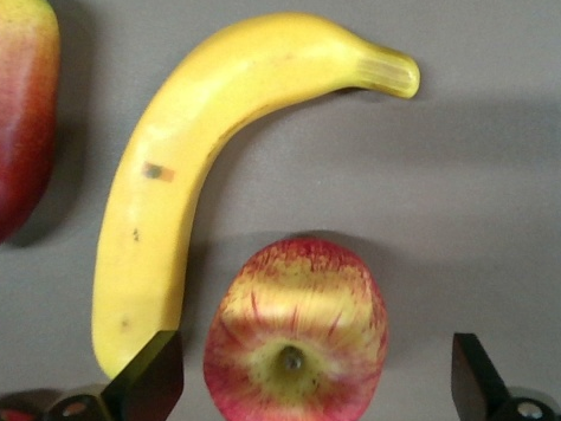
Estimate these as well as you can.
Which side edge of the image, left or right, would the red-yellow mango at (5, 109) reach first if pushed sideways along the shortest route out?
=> Left
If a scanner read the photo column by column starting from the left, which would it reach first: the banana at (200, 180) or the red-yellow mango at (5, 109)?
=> The red-yellow mango
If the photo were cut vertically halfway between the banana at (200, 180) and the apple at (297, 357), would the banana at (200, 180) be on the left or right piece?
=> Left
